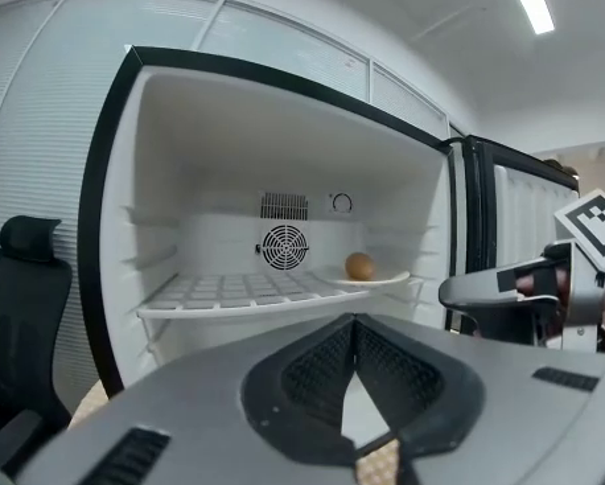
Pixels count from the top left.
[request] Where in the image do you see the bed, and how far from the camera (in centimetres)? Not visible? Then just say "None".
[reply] None
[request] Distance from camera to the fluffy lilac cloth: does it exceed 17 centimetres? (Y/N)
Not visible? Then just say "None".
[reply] None
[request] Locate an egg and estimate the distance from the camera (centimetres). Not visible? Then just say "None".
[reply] (358, 266), 29 centimetres
